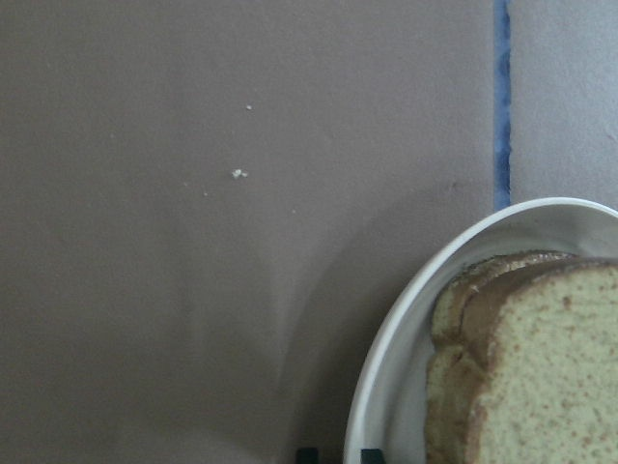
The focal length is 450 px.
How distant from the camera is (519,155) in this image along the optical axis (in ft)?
0.693

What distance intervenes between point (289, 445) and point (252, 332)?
0.045m

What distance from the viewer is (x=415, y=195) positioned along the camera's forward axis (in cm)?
18.9

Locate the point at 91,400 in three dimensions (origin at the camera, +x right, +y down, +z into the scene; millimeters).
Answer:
(-69, 53, 142)

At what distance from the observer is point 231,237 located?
0.159 m

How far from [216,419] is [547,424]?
0.359 feet

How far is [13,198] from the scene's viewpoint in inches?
5.31

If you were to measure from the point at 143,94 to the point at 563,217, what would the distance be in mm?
175

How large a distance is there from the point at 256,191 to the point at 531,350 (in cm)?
10.7

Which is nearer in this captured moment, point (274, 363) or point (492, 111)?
point (274, 363)

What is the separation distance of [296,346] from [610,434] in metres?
0.109

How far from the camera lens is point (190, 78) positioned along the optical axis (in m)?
0.155

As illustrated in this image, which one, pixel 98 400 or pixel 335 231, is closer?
pixel 98 400

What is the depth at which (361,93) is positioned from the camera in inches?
7.09

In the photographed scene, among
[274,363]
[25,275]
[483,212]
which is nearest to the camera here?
[25,275]

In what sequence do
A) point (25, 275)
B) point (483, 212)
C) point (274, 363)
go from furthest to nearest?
1. point (483, 212)
2. point (274, 363)
3. point (25, 275)

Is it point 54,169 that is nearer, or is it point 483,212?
point 54,169

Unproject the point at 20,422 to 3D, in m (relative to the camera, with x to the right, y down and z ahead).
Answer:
(-0.087, 0.057, 0.135)

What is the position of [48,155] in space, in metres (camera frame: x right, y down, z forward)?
(-0.081, -0.025, 0.139)

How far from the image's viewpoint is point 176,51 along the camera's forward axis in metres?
0.153

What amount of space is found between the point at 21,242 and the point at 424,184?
14.8 cm

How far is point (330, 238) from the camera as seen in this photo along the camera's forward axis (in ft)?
0.571

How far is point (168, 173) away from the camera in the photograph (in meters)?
0.152
